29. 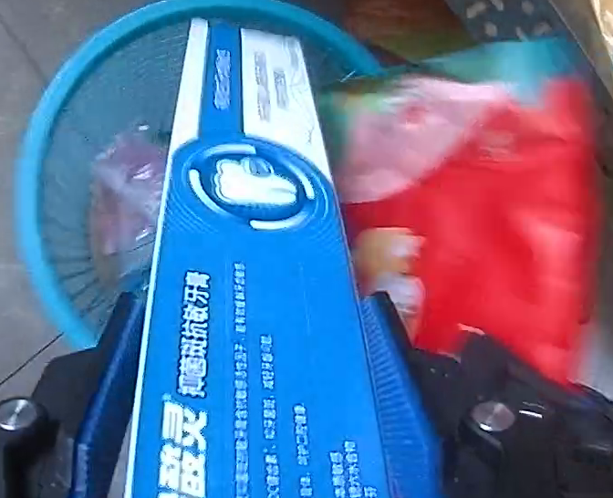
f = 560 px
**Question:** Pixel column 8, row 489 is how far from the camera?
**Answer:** 2.4 inches

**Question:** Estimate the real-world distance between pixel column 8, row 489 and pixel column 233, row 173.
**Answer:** 3.8 inches

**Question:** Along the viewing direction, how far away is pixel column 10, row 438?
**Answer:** 2.7 inches

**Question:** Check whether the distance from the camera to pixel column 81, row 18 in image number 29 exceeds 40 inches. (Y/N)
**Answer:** N

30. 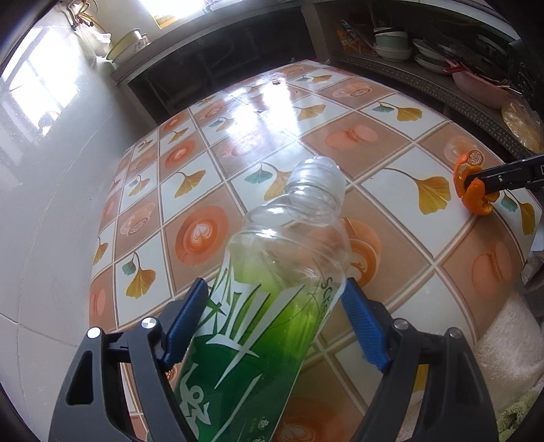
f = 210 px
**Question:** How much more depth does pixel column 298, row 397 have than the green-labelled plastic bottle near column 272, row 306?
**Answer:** 0.8 inches

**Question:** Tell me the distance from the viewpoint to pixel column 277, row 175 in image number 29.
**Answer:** 5.6 inches

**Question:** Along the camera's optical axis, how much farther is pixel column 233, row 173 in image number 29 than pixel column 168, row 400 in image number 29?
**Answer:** 2.0 inches

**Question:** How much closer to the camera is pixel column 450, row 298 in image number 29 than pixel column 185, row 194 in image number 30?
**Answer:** 3.4 inches

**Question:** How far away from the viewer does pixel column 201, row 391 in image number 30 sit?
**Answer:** 2.5 inches

